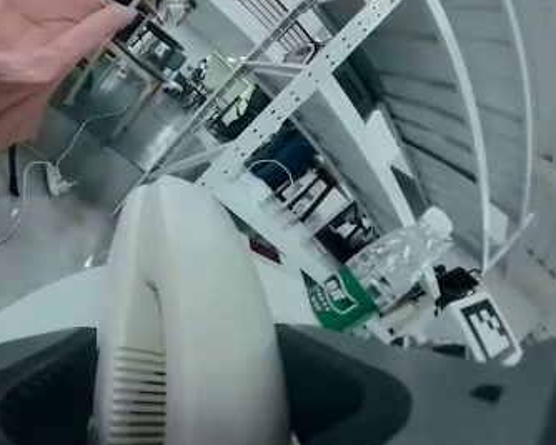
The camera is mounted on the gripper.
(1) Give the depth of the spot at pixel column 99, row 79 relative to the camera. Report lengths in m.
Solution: Approx. 1.182 meters.
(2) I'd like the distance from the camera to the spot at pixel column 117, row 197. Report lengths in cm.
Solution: Approx. 110.6 centimeters.
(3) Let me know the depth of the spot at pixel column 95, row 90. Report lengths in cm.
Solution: Approx. 120.6 centimeters.
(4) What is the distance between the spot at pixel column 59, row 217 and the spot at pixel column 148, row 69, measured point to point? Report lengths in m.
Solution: Approx. 0.824 meters.
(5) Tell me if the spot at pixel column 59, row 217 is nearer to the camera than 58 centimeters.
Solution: No.
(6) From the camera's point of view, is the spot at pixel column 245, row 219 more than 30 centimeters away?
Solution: Yes.
